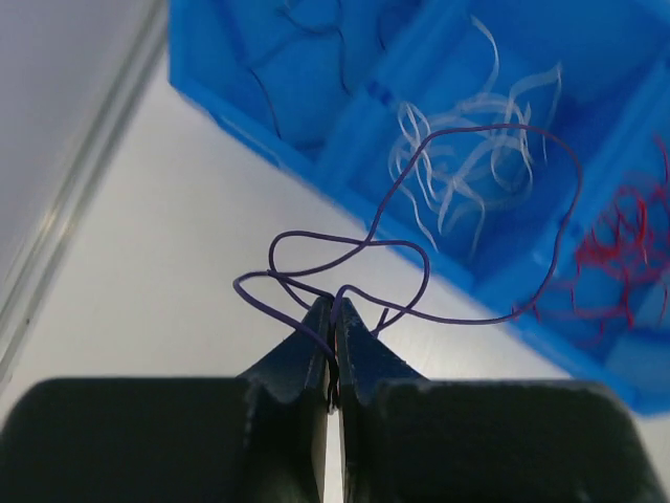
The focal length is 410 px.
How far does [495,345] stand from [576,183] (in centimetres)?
16.1

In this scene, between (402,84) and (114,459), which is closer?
(114,459)

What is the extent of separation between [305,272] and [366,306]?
0.063 metres

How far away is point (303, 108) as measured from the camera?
0.383 m

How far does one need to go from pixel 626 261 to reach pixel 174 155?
431mm

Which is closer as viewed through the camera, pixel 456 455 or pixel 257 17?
pixel 456 455

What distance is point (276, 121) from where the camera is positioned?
0.382m

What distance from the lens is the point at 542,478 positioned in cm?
2.9

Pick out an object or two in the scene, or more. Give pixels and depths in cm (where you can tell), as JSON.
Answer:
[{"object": "purple wire", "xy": [366, 243]}, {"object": "bin", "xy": [492, 278], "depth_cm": 29.8}]

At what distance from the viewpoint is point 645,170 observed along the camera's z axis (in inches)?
14.98

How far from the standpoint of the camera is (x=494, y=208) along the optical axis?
14.63 inches

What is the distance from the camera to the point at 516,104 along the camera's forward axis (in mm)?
379

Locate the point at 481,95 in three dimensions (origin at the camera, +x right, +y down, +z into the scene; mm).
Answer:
(134, -151, 381)

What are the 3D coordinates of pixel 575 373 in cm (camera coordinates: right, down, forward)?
(19.1, 9.3, 32.7)

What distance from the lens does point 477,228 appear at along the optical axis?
0.371 m

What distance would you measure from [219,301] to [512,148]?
0.995 ft

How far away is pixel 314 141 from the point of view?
380 millimetres

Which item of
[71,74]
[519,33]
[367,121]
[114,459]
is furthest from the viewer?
[71,74]
